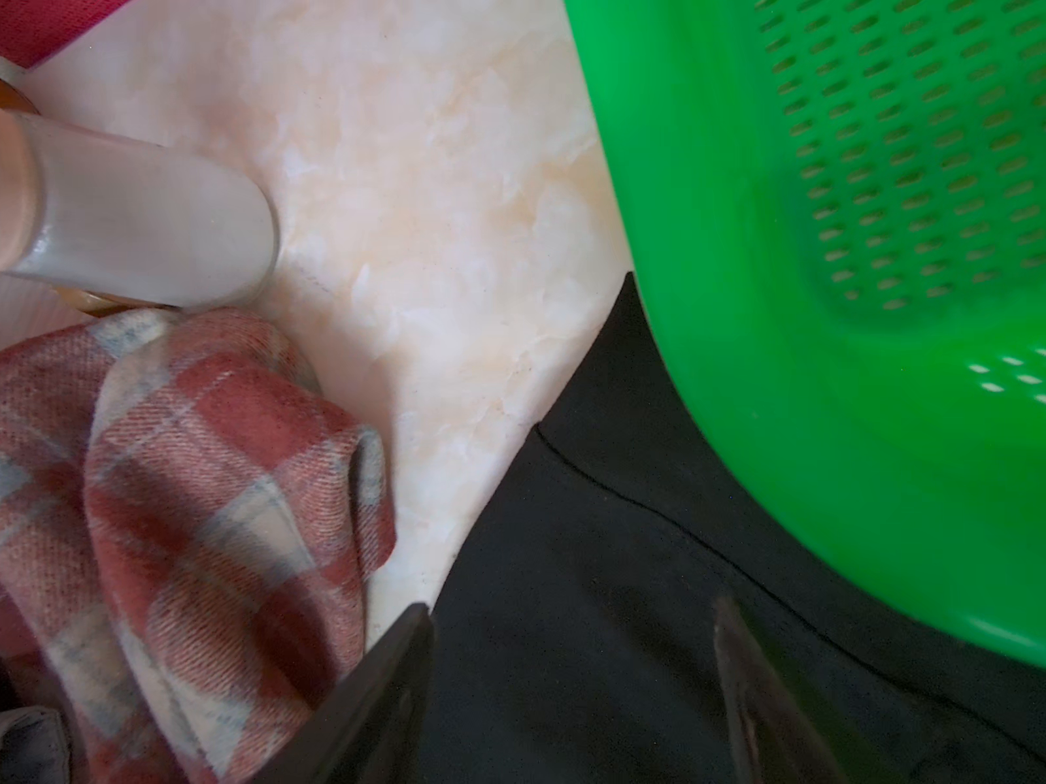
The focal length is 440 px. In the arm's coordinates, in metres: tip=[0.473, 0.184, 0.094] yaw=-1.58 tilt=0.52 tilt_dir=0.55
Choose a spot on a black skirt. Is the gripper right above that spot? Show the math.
Black skirt: at (616, 645)
Spot straight below the gripper: (627, 517)
Gap right in the picture ≈ -0.005 m
Gap up in the picture ≈ -0.048 m
Picture right, in the arm's axes = (cos(yaw), sin(yaw)) = (cos(-1.58), sin(-1.58)) = (-0.009, -1.000)
Picture up, in the arm's axes = (-sin(yaw), cos(yaw)) = (1.000, -0.009)
Move = gap right × picture right + gap up × picture up = -0.005 × (-0.009, -1.000) + (-0.048) × (1.000, -0.009) = (-0.048, 0.005) m
Goal = tip + move = (0.473, 0.184) + (-0.048, 0.005) = (0.425, 0.189) m
Distance to move = √((-0.048)² + 0.005²) = 0.048 m
Lined up (within 0.02 m)? 0.048 ≥ 0.02, so no
